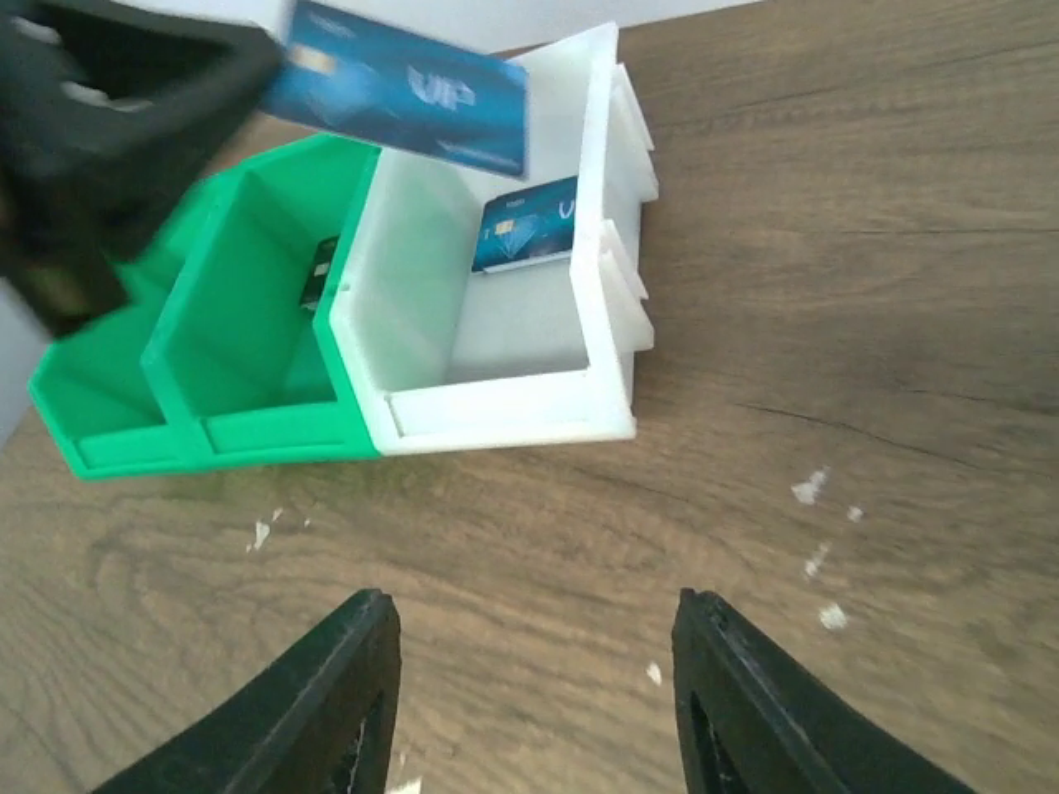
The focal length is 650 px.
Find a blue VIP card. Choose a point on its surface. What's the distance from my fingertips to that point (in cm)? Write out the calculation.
Where the fingertips would meet: pixel (536, 629), depth ≈ 9.5 cm
Blue VIP card: pixel (361, 78), depth ≈ 20.8 cm
Ahead = object depth - fingertip depth = 20.8 - 9.5 = 11.3 cm
Right of the fingertips ≈ -5.5 cm
Down from the fingertips ≈ -13.8 cm
Straight-line distance = sqrt(ahead^2 + right^2 + down^2) = sqrt(11.3^2 + (-5.5)^2 + (-13.8)^2) = 18.7 cm
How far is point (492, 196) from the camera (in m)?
0.37
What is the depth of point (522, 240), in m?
0.35
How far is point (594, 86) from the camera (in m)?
0.27
